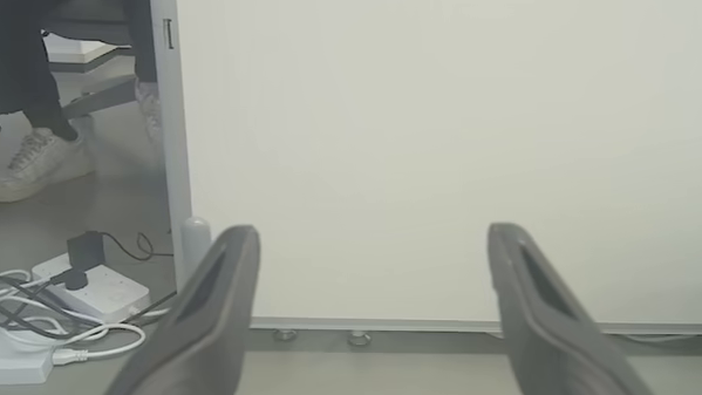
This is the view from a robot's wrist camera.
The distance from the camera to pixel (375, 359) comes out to 90.8 centimetres.
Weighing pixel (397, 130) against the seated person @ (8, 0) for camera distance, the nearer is pixel (397, 130).
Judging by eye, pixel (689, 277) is 83.8 centimetres from the camera.
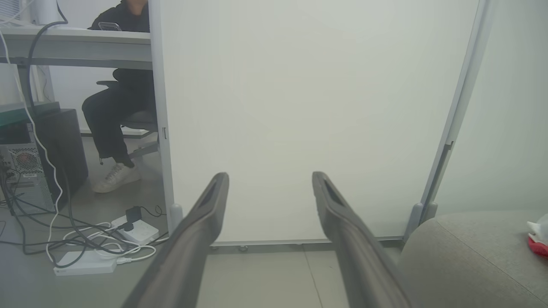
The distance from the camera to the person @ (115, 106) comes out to 118.8 centimetres.
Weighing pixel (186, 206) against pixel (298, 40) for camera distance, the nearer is pixel (298, 40).
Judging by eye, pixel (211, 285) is 70.2 centimetres from the camera.
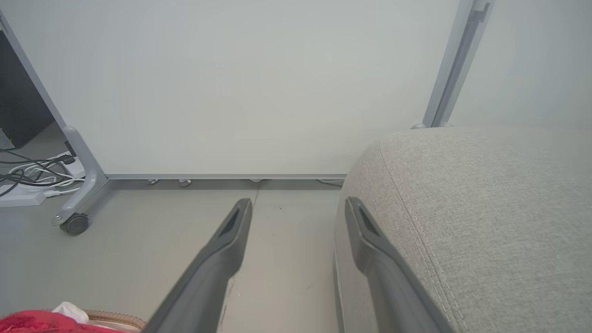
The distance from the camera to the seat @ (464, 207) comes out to 19.9 centimetres.
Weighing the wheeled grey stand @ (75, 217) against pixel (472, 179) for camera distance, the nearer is pixel (472, 179).
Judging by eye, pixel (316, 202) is 71.9 centimetres from the camera.
